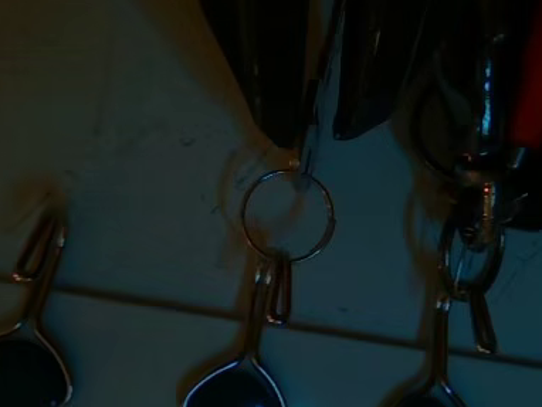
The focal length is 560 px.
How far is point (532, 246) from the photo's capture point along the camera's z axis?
123mm

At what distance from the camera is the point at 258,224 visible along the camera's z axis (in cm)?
10.9

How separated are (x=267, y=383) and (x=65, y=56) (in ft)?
0.233

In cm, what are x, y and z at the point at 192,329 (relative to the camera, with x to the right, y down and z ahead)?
(-1.5, 2.4, 10.7)

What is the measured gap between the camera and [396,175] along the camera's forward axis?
0.114 meters

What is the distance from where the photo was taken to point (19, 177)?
0.330ft

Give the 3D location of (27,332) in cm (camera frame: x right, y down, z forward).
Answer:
(-4.3, 2.3, 9.8)

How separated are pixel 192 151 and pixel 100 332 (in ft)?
0.124

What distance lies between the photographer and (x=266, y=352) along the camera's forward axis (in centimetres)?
11.0

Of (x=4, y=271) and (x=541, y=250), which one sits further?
(x=541, y=250)

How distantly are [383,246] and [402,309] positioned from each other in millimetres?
14

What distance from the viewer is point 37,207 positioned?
0.101 metres

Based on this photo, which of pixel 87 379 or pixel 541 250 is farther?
pixel 541 250

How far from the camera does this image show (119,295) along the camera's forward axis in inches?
4.10

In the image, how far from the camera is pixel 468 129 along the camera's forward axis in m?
0.103

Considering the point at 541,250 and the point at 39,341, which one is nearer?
the point at 39,341

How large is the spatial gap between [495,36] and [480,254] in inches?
1.78

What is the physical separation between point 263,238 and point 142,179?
2.6 cm

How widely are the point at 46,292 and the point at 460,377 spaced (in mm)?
85

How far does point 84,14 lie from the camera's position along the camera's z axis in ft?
0.336

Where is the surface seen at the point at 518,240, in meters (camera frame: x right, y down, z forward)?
(0.054, 0.008, 0.122)
